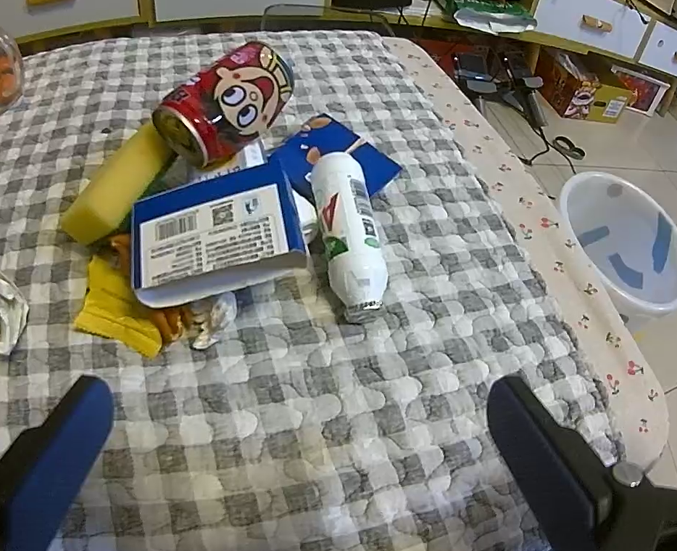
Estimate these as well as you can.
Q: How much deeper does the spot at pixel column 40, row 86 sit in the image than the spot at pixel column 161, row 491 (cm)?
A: Depth difference is 19 cm.
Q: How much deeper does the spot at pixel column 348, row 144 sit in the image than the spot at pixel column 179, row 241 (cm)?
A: Depth difference is 13 cm.
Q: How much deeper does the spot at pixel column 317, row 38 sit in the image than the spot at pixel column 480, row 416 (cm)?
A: Depth difference is 25 cm.
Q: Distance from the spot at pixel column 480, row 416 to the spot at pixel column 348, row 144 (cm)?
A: They're about 23 cm apart.
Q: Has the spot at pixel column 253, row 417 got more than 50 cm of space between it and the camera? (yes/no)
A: No
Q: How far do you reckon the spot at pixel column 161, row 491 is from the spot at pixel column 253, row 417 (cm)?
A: Around 7 cm.
